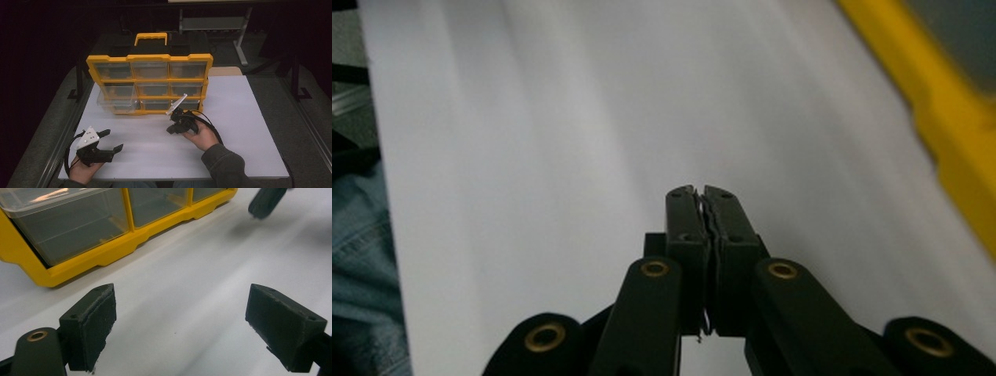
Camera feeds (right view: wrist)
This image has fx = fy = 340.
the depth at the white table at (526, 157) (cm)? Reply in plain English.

That's 19.2cm.

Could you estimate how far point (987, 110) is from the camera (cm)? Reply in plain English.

12.6cm from the camera.

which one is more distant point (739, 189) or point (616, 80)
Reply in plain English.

My answer is point (616, 80).

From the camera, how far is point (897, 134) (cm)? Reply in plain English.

Somewhere near 15.7cm.

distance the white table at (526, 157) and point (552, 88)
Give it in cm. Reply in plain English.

About 4.5cm.

